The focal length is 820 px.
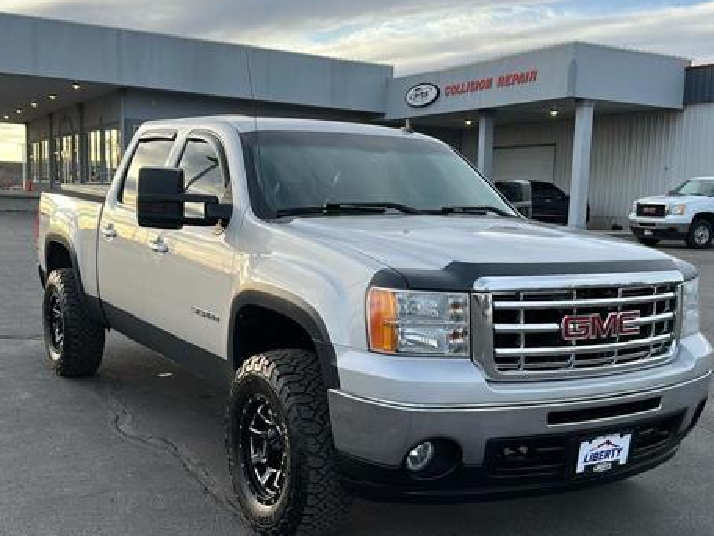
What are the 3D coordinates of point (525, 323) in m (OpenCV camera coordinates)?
(0.66, 0.22, 3.16)

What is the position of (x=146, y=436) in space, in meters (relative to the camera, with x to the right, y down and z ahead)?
(-1.30, 1.04, 5.06)

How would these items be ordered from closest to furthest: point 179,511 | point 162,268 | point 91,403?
point 179,511
point 162,268
point 91,403

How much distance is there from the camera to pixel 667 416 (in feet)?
11.6

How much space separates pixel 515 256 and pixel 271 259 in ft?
3.70

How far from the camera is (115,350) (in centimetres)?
742

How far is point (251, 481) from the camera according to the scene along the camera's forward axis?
380cm

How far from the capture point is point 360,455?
3.12m

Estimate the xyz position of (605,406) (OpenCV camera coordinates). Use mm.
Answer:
(1014, 566, 3276)

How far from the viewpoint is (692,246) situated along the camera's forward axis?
22.1 m

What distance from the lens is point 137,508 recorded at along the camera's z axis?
157 inches

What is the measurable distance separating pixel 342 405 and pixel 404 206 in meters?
1.64

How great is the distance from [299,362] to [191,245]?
1.31 metres

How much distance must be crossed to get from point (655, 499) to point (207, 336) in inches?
100

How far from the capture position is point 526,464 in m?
3.18

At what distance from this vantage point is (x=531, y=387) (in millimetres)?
3129

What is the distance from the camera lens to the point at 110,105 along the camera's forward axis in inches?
1323

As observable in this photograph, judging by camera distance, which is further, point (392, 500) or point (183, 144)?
point (183, 144)

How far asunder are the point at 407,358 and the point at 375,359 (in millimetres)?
125

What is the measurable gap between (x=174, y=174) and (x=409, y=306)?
5.05ft

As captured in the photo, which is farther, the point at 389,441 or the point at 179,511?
the point at 179,511

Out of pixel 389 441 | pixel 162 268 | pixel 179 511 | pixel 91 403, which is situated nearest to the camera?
pixel 389 441

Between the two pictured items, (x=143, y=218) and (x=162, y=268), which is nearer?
(x=143, y=218)
